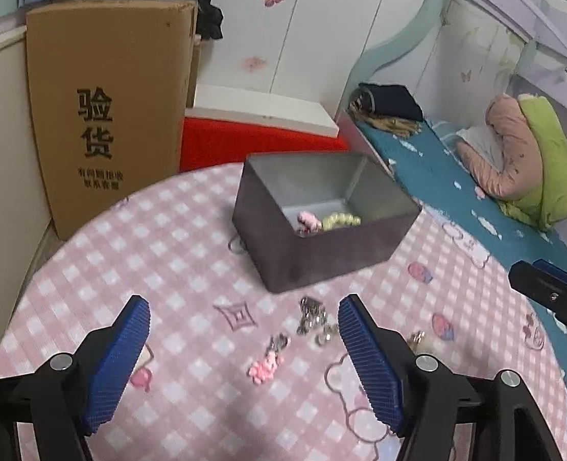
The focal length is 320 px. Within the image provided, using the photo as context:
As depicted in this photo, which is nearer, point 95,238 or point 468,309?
point 95,238

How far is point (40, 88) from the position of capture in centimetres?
59.7

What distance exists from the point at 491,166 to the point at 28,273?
196.7cm

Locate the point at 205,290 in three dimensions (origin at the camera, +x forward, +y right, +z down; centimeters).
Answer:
(23.1, -5.8, 4.6)

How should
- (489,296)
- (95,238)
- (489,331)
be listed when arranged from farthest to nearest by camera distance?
(489,296), (489,331), (95,238)

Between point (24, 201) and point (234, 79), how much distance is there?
1.089 metres

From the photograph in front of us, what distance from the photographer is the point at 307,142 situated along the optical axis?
1.305 metres

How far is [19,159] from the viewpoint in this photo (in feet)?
2.104

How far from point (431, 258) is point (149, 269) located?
0.969ft

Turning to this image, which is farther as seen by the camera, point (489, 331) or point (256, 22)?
point (256, 22)

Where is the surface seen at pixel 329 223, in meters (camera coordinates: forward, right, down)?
(0.310, 0.046, -0.007)

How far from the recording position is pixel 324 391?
19.8 cm

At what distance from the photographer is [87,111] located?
26.94 inches

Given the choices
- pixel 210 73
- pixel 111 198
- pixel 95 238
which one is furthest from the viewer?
pixel 210 73

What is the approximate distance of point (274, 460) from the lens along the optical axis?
15.5 cm

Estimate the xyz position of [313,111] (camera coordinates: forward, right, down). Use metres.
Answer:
(1.425, 0.151, -0.562)

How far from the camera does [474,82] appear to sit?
5.037ft

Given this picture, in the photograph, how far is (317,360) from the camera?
0.704 ft

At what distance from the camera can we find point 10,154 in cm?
59.0

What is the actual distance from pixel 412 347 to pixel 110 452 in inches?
9.29

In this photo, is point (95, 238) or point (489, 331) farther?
point (489, 331)

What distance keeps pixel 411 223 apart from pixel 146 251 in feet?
0.756

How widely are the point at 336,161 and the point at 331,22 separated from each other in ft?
4.351
